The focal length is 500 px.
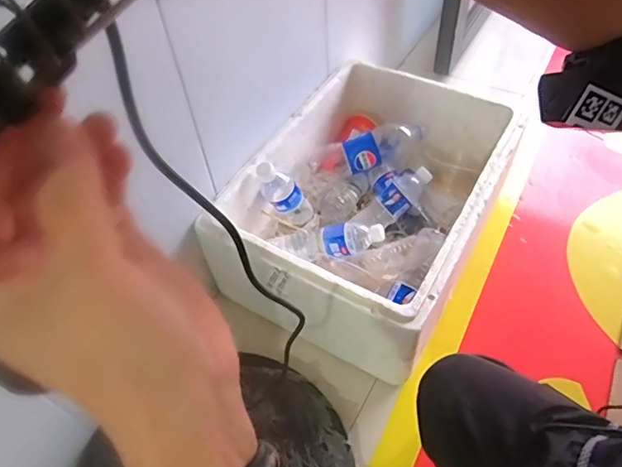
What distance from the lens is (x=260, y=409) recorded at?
0.836 metres

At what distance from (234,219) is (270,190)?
0.346 feet

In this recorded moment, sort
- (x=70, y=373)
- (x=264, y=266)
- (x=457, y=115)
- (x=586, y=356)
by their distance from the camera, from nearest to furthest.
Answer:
1. (x=70, y=373)
2. (x=264, y=266)
3. (x=586, y=356)
4. (x=457, y=115)

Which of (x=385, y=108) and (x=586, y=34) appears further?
(x=385, y=108)

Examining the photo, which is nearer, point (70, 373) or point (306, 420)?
point (70, 373)

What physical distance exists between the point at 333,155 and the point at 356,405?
51.8cm

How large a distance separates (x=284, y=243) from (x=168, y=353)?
0.877 m

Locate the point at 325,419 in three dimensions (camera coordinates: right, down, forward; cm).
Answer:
(2.4, 30.8, 82.7)

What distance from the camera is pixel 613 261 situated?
3.290ft

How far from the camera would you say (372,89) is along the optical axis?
113.4 centimetres

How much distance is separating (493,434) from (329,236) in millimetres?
471

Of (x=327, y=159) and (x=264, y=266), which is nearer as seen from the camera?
(x=264, y=266)

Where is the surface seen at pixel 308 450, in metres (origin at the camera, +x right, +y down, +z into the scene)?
(-0.004, 0.342, 0.788)

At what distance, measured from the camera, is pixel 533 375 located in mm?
927

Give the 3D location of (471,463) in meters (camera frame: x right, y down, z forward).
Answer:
(0.197, 0.280, 0.603)

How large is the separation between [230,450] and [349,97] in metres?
1.069

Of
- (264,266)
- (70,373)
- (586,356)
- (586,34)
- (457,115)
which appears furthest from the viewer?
(457,115)

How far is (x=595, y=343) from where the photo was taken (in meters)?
0.922

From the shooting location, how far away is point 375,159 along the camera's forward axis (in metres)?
1.027

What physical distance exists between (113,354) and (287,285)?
63.3cm

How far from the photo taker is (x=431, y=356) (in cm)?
99.7

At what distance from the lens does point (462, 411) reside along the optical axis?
630 millimetres

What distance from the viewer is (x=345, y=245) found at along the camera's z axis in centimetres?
95.3
